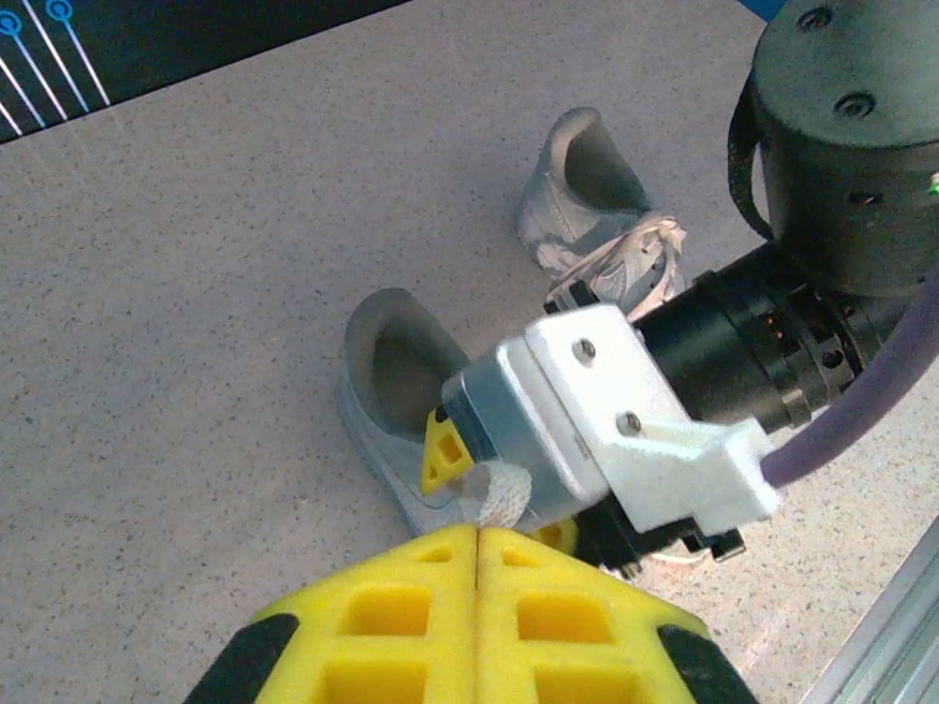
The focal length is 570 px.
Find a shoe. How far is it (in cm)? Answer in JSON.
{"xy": [402, 355], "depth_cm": 35.9}
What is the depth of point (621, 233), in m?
0.386
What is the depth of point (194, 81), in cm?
53.3
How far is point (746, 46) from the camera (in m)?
0.686
